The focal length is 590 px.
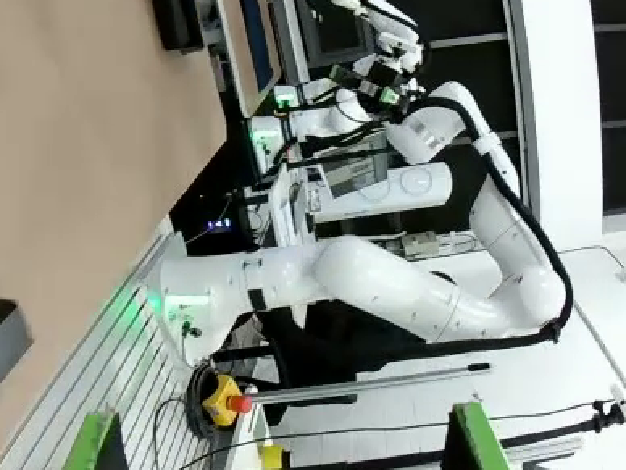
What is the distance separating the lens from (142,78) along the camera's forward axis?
2.315ft

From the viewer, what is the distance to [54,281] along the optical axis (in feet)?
1.426

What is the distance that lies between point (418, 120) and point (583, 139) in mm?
4186

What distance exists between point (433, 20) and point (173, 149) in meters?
4.177

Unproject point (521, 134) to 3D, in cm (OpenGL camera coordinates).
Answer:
(182.5, 87.8, -484.5)

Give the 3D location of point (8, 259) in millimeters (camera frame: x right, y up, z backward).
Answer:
(-216, -16, -377)

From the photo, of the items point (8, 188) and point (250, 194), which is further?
point (250, 194)

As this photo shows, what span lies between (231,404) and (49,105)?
77.9cm

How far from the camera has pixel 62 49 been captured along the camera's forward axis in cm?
49.9

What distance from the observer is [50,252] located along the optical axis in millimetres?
439

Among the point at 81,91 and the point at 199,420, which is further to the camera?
the point at 199,420

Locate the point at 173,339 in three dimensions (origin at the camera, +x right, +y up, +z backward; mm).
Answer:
(-244, -183, -994)

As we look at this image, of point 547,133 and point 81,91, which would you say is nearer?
point 81,91

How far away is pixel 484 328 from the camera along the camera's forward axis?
95.1cm

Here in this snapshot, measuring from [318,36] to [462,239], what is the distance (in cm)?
215.1

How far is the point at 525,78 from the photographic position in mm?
4490

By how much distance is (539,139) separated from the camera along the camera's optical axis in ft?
15.177

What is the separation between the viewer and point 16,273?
38.4cm

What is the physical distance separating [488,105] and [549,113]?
53.9 centimetres

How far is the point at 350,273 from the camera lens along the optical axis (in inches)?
37.09

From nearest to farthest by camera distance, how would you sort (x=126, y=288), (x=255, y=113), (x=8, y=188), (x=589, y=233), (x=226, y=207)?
(x=8, y=188), (x=126, y=288), (x=255, y=113), (x=226, y=207), (x=589, y=233)

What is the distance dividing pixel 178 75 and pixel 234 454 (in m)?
0.765

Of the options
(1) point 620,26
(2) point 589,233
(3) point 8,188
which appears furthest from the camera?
(2) point 589,233
